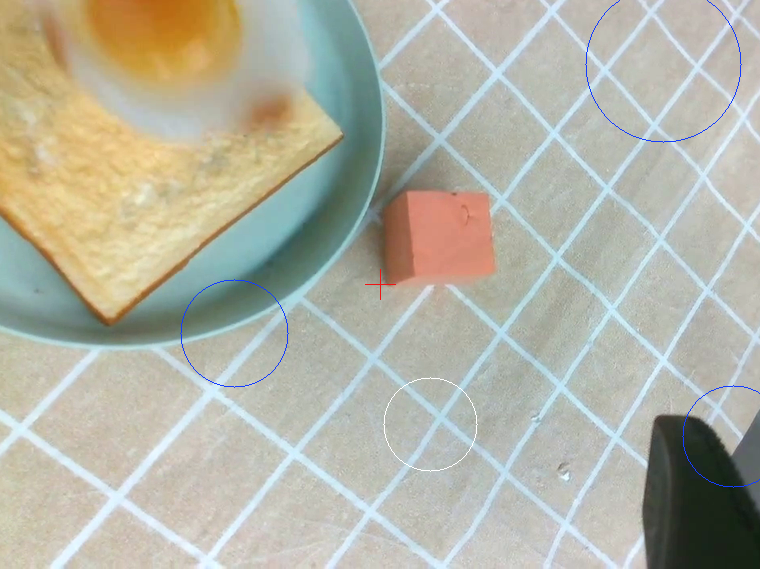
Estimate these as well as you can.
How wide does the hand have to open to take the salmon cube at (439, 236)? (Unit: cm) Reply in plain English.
A grasp on the salmon cube at (439, 236) requires a jaw opening of about 4.5cm.
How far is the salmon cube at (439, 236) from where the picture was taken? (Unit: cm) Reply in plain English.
Seen from the camera, the salmon cube at (439, 236) lies at a depth of 28.9cm.
